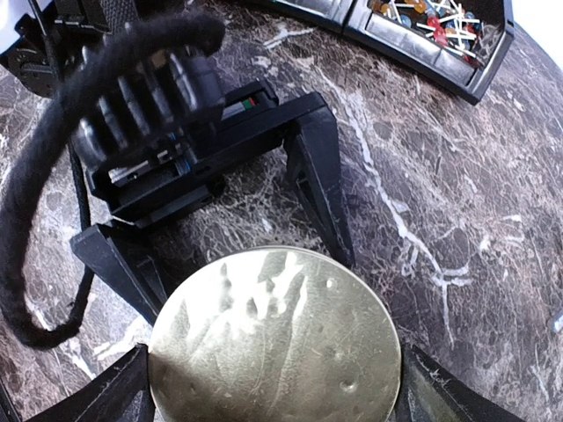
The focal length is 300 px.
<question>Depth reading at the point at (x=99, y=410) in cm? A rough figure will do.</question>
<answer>Looks like 6 centimetres.</answer>
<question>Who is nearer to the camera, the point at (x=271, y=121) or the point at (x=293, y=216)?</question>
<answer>That's the point at (x=271, y=121).</answer>
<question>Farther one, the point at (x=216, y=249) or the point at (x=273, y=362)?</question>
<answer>The point at (x=216, y=249) is further.</answer>
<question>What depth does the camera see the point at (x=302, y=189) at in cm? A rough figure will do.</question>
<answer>17 centimetres.</answer>
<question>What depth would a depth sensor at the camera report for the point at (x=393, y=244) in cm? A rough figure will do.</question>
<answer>18 centimetres from the camera.</answer>
